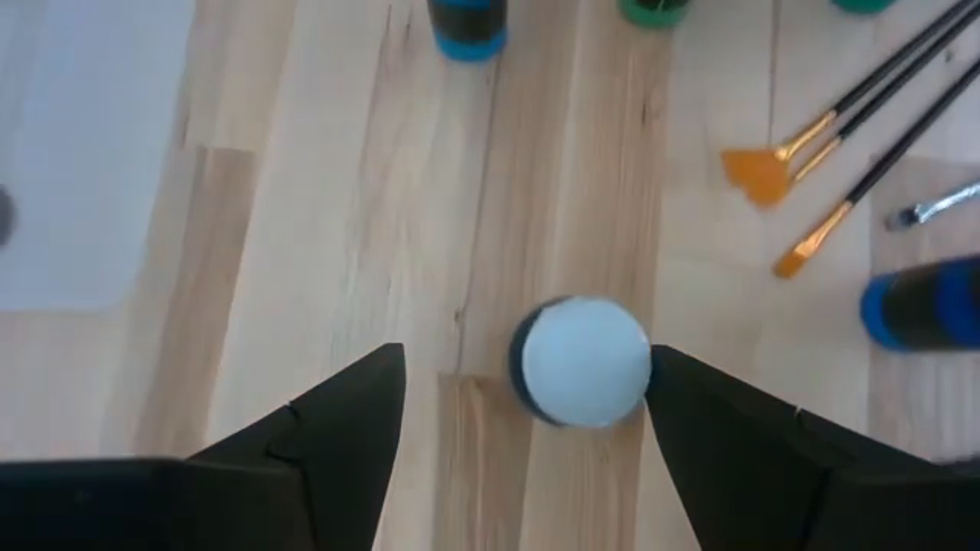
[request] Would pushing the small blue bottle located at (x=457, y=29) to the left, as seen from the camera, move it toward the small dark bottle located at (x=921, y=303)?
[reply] no
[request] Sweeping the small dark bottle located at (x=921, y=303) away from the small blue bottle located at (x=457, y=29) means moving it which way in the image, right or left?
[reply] right
